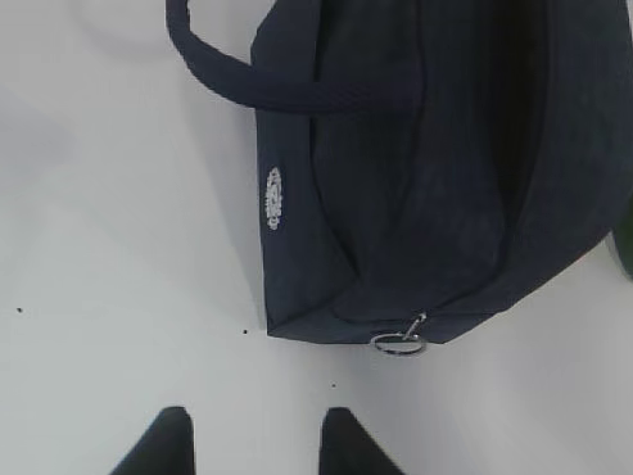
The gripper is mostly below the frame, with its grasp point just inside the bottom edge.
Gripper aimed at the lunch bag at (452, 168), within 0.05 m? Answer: no
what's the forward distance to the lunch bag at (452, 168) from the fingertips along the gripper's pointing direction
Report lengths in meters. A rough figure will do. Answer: 0.13 m
